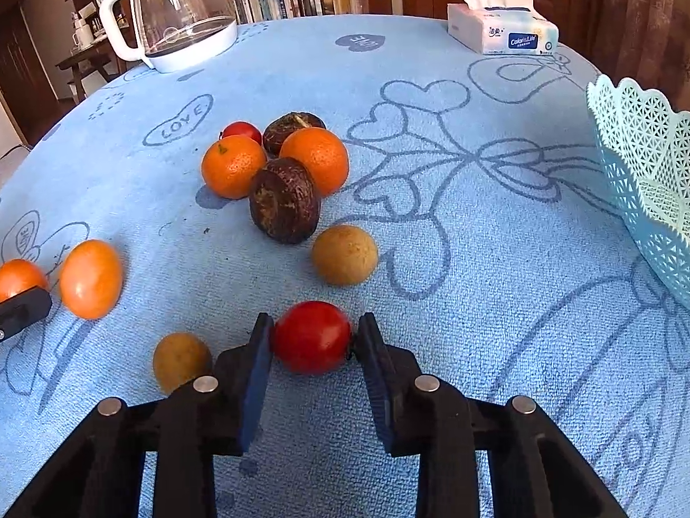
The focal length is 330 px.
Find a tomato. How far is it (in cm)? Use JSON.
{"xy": [313, 338], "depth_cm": 10.9}
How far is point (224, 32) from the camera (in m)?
0.393
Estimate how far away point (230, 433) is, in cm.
6.3
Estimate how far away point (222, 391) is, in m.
0.075
